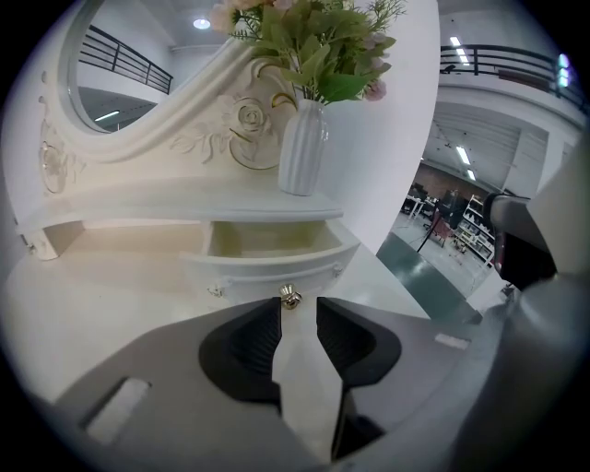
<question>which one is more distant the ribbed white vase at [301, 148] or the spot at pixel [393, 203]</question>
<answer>The spot at pixel [393, 203]</answer>
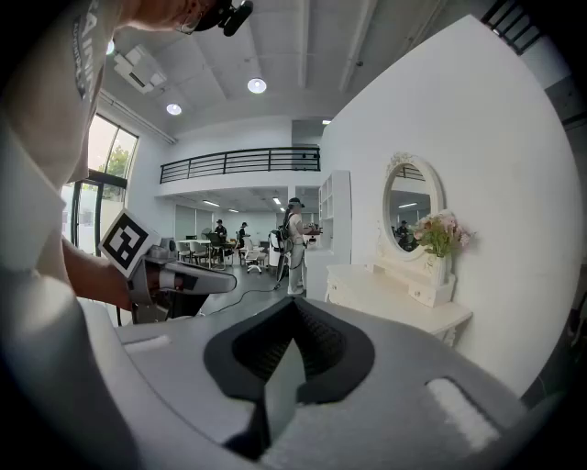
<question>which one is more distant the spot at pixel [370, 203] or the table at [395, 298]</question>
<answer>The spot at pixel [370, 203]</answer>
